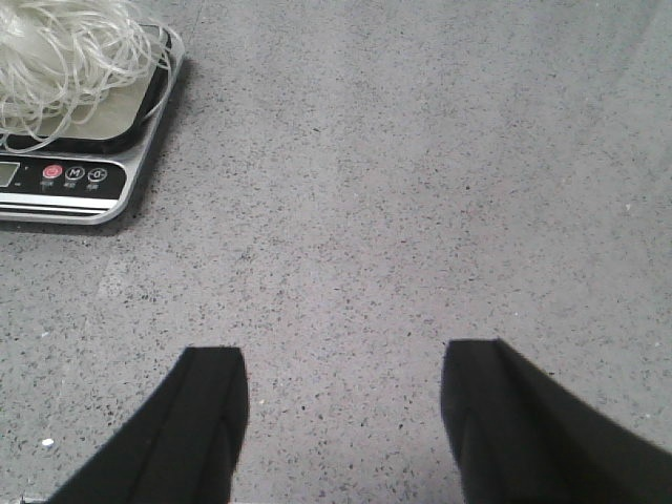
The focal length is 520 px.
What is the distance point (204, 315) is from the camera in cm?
30.5

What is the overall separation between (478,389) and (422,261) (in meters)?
0.248

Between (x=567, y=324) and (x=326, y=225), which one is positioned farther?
(x=326, y=225)

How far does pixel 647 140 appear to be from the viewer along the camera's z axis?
1.394ft

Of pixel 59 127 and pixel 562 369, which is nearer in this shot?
pixel 562 369

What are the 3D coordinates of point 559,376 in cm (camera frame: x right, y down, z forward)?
(12.7, 7.7, 29.3)

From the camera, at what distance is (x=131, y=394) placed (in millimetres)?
274

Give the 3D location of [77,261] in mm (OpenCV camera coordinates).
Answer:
(-159, 14, 324)

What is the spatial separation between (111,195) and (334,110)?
19.1cm

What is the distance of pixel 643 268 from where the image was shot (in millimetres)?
343

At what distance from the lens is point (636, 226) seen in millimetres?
366

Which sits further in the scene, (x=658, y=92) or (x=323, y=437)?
(x=658, y=92)

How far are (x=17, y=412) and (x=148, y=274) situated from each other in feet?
0.322

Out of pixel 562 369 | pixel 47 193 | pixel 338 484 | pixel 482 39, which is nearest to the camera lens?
pixel 338 484

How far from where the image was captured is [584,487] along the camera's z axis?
70 mm

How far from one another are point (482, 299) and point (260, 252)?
0.143 meters

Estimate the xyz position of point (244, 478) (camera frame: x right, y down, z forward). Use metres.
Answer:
(-0.043, 0.115, 0.251)

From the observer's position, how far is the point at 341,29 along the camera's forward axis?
509mm

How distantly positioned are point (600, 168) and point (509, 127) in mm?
76

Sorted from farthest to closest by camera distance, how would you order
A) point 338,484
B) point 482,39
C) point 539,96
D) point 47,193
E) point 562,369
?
point 482,39
point 539,96
point 47,193
point 562,369
point 338,484

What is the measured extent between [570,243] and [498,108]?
0.478ft

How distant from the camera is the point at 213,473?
80 millimetres

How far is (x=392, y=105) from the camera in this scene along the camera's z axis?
1.438 feet
